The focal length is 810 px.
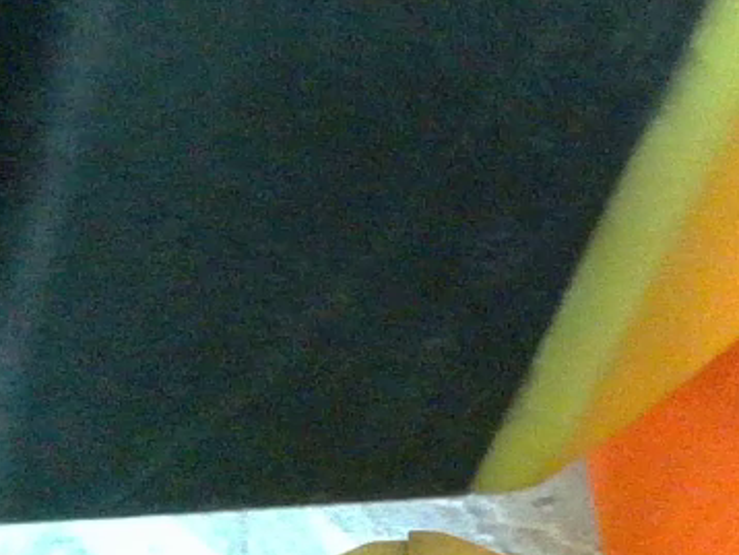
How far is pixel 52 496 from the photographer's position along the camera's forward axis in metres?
0.049

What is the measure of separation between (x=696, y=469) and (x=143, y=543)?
0.100 m

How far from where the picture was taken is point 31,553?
16.9 centimetres

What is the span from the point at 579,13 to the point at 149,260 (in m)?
0.025

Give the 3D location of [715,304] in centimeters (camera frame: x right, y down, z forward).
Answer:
(2.6, 0.2, 6.0)

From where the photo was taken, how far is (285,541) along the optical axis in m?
0.125

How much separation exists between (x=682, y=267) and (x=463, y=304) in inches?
0.58

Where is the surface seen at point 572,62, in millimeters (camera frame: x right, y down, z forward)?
(10, -11, 41)

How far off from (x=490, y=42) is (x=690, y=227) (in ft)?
0.058

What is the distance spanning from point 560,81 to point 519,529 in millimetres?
73

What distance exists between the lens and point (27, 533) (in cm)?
16.8

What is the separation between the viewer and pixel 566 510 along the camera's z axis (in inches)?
3.81

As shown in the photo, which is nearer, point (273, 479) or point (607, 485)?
point (273, 479)

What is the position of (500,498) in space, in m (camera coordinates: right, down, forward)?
(0.017, 0.028, 0.102)

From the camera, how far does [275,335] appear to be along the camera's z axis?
4.6cm

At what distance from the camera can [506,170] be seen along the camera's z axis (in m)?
0.043

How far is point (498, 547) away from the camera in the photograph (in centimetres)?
10.3

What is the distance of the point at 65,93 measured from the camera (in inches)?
1.52

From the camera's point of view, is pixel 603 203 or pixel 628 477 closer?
pixel 603 203

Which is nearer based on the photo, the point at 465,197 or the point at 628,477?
the point at 465,197
